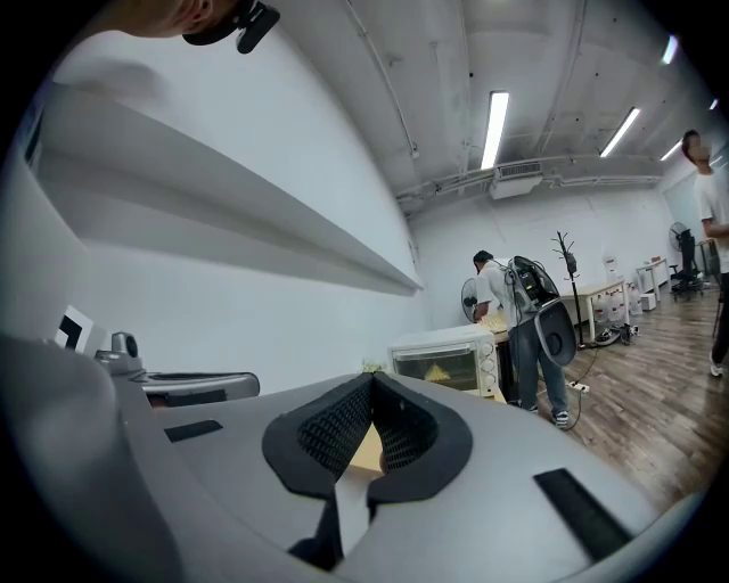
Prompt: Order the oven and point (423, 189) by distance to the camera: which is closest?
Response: The oven is nearer.

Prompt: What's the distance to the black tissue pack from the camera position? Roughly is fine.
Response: This image doesn't seem to have a black tissue pack in it.

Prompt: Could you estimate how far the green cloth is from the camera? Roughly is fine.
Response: This image doesn't seem to have a green cloth in it.

